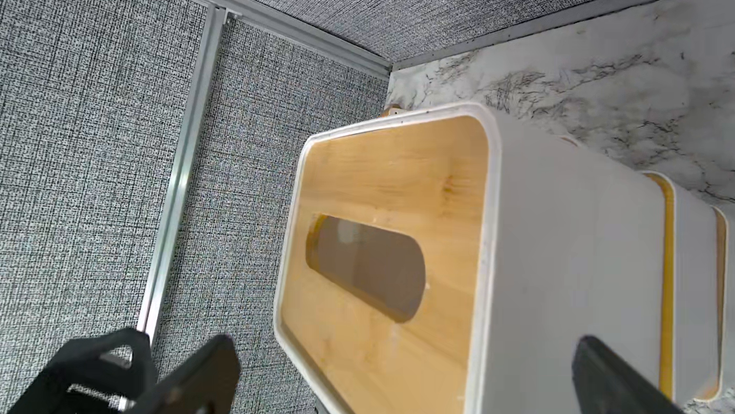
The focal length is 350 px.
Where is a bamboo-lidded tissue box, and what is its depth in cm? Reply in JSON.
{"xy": [473, 244], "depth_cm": 11.4}
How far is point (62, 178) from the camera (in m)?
0.60
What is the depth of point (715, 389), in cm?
23.6
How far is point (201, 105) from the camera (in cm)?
69.5
